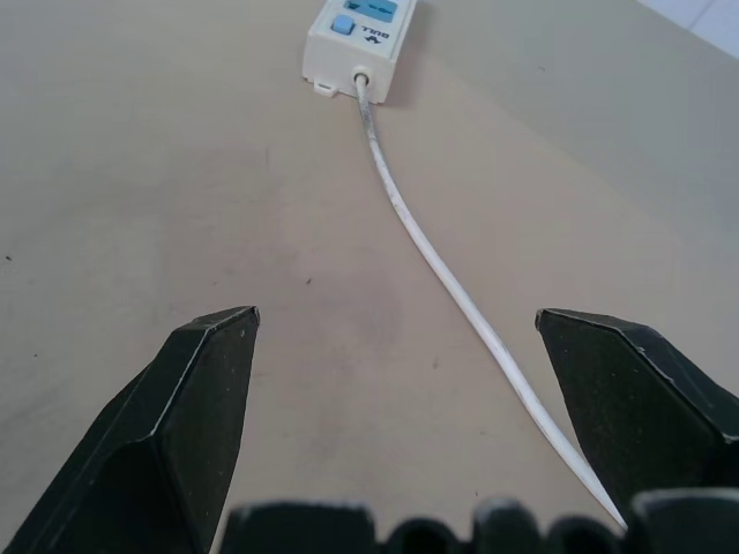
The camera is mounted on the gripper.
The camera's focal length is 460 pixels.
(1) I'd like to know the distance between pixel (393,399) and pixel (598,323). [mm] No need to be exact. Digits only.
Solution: 120
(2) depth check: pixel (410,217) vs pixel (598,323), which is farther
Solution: pixel (410,217)
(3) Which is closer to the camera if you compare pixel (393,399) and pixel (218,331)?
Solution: pixel (218,331)
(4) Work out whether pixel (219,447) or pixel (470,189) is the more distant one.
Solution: pixel (470,189)
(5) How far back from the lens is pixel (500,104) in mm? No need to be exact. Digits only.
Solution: 347
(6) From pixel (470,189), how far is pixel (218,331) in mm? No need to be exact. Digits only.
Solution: 230
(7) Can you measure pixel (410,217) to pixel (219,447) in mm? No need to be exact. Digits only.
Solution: 188
